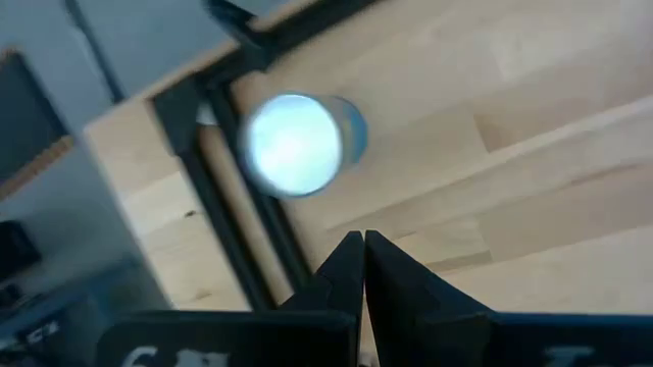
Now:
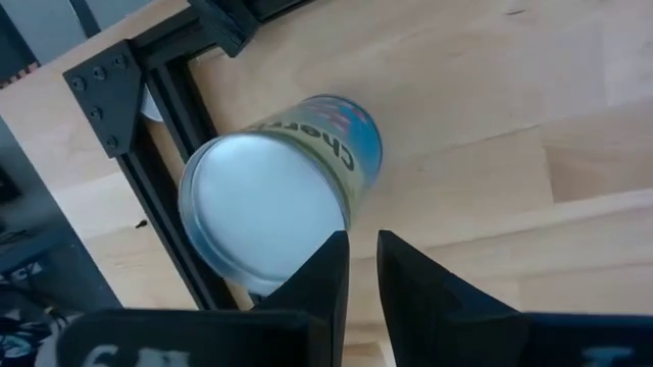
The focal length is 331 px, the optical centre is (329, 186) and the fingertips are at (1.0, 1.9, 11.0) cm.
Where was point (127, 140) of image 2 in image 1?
[186, 140]
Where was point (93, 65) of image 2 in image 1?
[168, 91]
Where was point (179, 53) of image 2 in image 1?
[226, 77]
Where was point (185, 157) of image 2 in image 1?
[229, 149]
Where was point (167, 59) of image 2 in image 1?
[219, 82]
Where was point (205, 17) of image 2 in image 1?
[247, 51]
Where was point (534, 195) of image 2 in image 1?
[473, 148]
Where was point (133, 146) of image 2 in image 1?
[191, 145]
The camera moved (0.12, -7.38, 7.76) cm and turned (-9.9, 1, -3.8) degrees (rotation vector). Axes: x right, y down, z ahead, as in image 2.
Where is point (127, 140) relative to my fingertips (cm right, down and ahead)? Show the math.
Match in image 1: (186, 140)
Lens distortion: small
Without the rotation = (186, 140) rotated by (9.9, -1, 3.8) degrees = (178, 69)
Shift in y = 69 - 140 = -71 px
Pixels from centre = 69 - 186 = -117 px
Depth = (focal length * move down - pixels from centre * move ahead) / shift = (331 * (-7.38) - (-117) * 7.76) / (-71) = (-2442.78 - (-907.92)) / (-71) = -1534.86 / (-71) = 21.6 cm
Right of the camera ~ -13.4 cm
Down from the camera ~ -3.0 cm
From the fingertips = (right, down, depth) - fingertips = (-13.4, -3.0, 21.6) - (1.0, 1.9, 11.0) = (-14.4, -4.9, 10.6) cm
Between the fingers? no
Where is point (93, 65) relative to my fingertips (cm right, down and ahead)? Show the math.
Match in image 1: (168, 91)
Lens distortion: small
Without the rotation = (168, 91) rotated by (9.9, -1, 3.8) degrees = (158, 12)
Shift in x = 158 - 93 = 65 px
Pixels from centre = 158 - 329 = -171 px
Depth = (focal length * move right - pixels from centre * move ahead) / shift = (331 * 0.12 - (-171) * 7.76) / 65 = (39.72 - (-1326.96)) / 65 = 1366.68 / 65 = 21.0 cm
Right of the camera ~ -15.2 cm
Down from the camera ~ -7.8 cm
From the fingertips = (right, down, depth) - fingertips = (-15.2, -7.8, 21.0) - (1.0, 1.9, 11.0) = (-16.2, -9.7, 10.0) cm
Between the fingers? no
